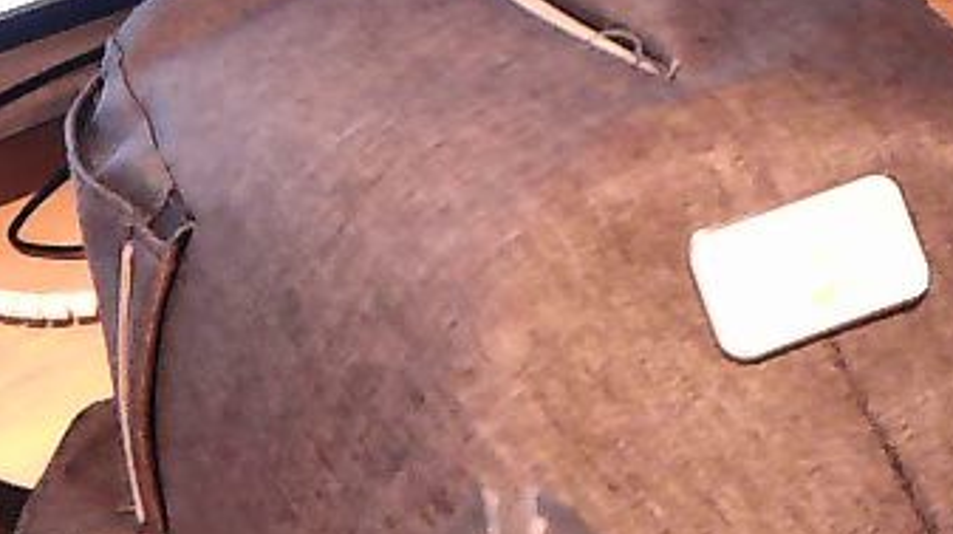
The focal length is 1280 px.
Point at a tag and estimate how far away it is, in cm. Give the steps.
Pixel: (793, 275)
Edges: (706, 303), (915, 233)
Size in pixels = √((915 − 706)² + (303 − 233)²) = 220 px
True size ≈ 4.9 cm
Distance from the camera = focal length × true size ÷ size in pixels = 1280 × 4.9 ÷ 220 = 28.5 cm
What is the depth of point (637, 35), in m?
0.338
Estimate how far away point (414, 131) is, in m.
0.327
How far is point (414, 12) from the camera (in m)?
0.386
